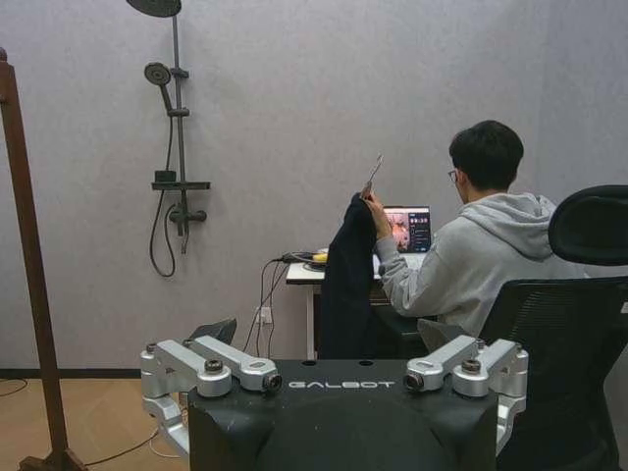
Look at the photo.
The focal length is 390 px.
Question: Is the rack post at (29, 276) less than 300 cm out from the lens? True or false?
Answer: True

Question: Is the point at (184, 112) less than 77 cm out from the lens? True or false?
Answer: False

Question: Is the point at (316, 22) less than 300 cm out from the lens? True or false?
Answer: True

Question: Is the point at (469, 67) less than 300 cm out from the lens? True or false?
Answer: True

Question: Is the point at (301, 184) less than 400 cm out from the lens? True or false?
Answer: True

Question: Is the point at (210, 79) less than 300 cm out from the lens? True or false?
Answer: True

